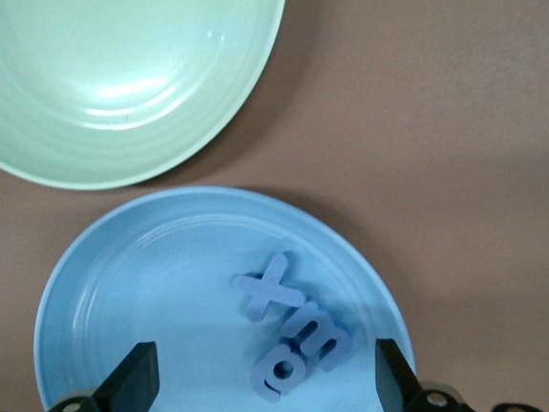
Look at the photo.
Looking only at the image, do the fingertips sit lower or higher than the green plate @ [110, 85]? lower
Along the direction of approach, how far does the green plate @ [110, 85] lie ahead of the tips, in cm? 4.5 cm
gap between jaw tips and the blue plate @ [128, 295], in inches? 3.6 in
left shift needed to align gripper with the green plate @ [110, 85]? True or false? true
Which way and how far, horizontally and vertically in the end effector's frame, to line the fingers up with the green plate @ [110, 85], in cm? left by 8.5 cm; up by 12.2 cm
